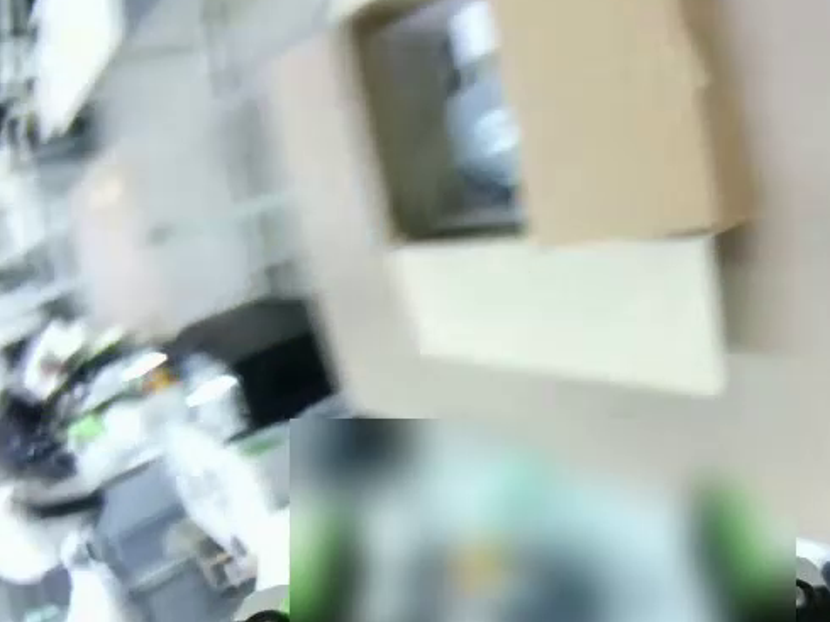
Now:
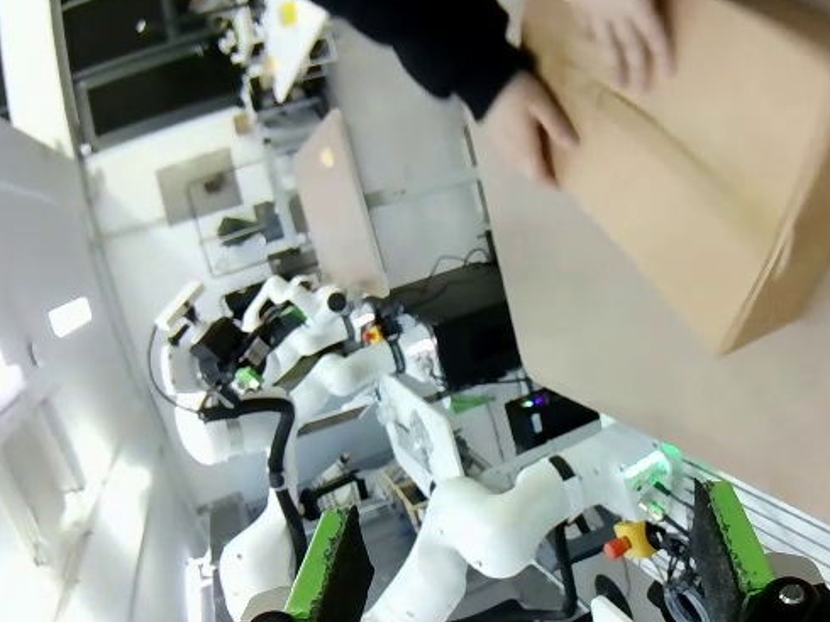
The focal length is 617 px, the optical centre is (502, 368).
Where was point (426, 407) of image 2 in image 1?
[223, 452]
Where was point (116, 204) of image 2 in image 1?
out of view
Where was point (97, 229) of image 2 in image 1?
out of view
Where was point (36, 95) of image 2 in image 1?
out of view
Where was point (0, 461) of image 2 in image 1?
out of view
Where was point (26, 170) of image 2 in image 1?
out of view
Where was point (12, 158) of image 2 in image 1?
out of view
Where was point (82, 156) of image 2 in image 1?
out of view
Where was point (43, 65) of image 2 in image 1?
out of view
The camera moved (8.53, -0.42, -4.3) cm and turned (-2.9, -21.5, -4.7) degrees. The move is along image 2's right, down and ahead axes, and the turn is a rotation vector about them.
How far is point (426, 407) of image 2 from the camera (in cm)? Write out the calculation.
In image 1: (223, 452)
Lens distortion: too large to triangulate
Estimated depth ≈ 205.5 cm
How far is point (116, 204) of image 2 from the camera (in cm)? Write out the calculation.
In image 1: out of view, so can't triangulate
Estimated depth ≈ 473.4 cm
